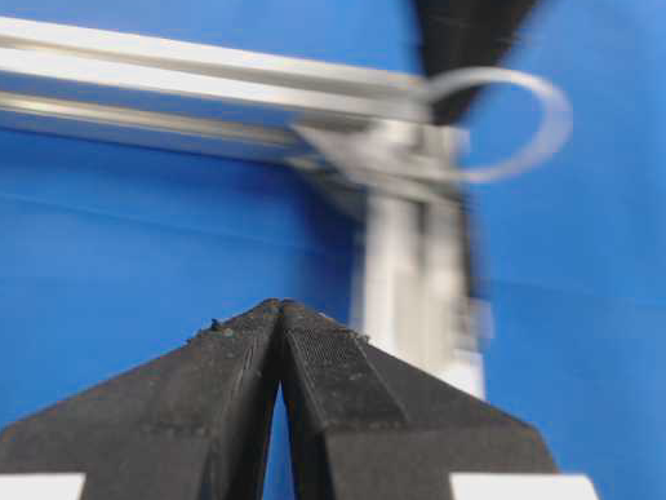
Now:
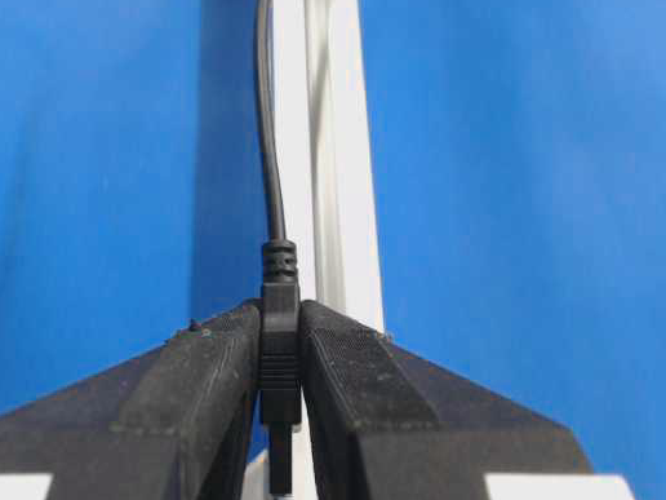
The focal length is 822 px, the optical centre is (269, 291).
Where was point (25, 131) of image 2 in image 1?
out of view
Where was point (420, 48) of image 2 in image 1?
[554, 406]
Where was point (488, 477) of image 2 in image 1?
on the gripper
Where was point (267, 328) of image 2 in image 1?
moved
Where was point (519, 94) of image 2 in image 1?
out of view
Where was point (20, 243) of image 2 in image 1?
out of view
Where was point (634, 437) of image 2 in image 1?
out of view
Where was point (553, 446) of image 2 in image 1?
on the gripper
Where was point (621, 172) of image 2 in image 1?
out of view
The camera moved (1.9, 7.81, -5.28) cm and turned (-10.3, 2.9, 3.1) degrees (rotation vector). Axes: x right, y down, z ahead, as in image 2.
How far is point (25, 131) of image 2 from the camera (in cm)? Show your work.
In image 1: out of view, so can't triangulate
Depth: about 27.3 cm
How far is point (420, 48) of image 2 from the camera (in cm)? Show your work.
In image 1: (554, 406)
Lens distortion: small
With the camera's turn undone = (554, 406) rotated by (10.3, -2.9, -3.1) degrees = (508, 243)
Shift in y = 243 - 48 = 195 px
Pixels from centre = 243 - 291 = -48 px
Depth = (focal length * move down - pixels from centre * move ahead) / shift = (822 * 7.81 - (-48) * (-5.28)) / 195 = (6419.82 - 253.44) / 195 = 6166.38 / 195 = 31.6 cm
